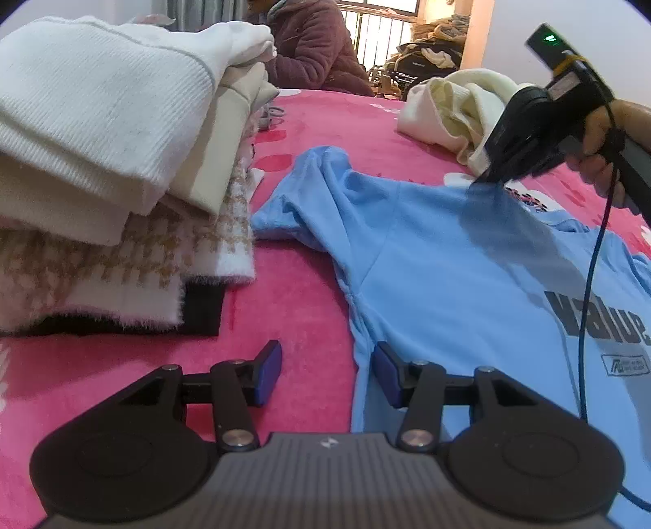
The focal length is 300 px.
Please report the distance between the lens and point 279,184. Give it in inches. approx. 11 in
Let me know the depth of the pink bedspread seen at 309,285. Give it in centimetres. approx. 20 cm
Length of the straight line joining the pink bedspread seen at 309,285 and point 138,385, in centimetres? approx. 13 cm
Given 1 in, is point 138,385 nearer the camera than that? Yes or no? no
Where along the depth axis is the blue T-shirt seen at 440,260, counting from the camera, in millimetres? approx. 219 mm
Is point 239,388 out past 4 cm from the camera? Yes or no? yes
